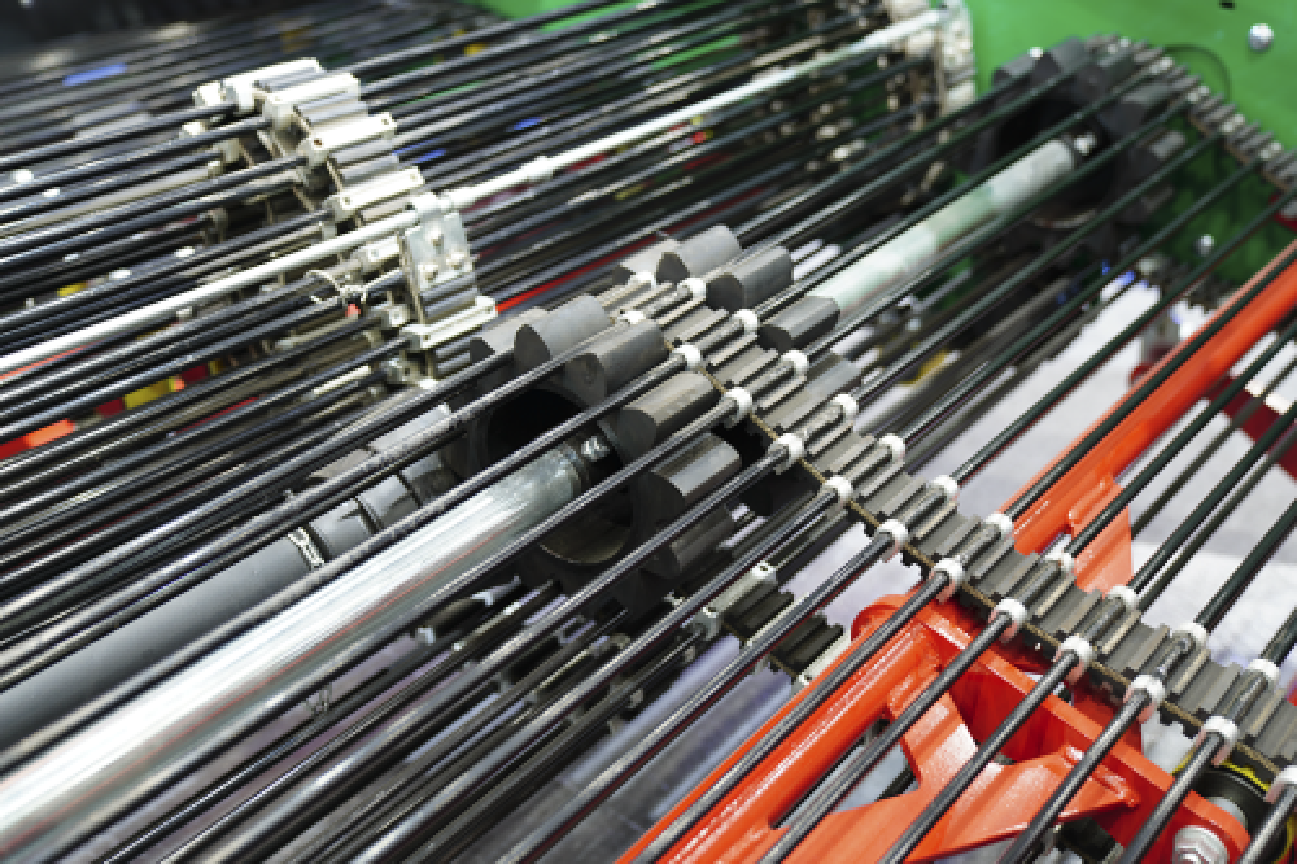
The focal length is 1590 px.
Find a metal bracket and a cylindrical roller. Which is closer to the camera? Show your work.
Metal bracket: at (431, 250), depth ≈ 139.6 cm
Cylindrical roller: at (948, 227), depth ≈ 154.8 cm
Compare the depths: 139.6 < 154.8
Answer: metal bracket
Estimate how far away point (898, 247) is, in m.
1.51
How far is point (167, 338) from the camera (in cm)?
130.1
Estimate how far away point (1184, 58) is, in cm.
174.6
